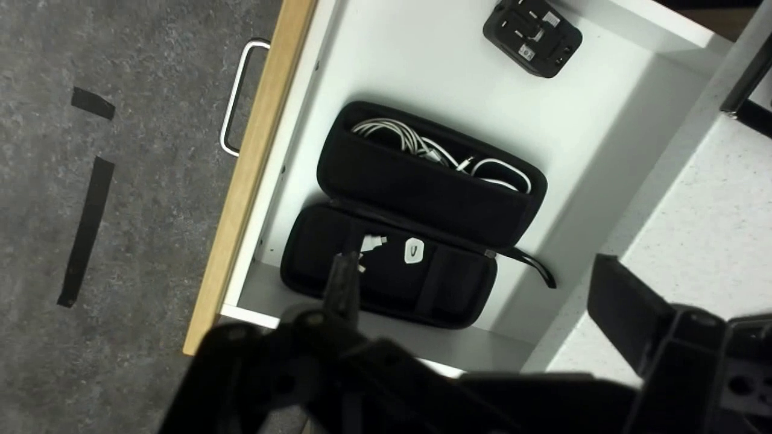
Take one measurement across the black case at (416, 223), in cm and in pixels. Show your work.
Physical size ≈ 23.5 cm
Endpoints: (327, 194), (522, 257)
Size in pixels = √((522 - 327)² + (257 - 194)²) = 205 px
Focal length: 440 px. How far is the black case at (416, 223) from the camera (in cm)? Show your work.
Distance = focal length × physical size / size in pixels = 440 × 23.5 / 205 = 50.4 cm
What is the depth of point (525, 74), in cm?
44.3
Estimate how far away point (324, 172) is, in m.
0.451
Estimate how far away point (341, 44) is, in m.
0.424
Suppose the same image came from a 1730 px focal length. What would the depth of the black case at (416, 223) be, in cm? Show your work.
Distance = focal length × physical size / size in pixels = 1730 × 23.5 / 205 = 198.3 cm
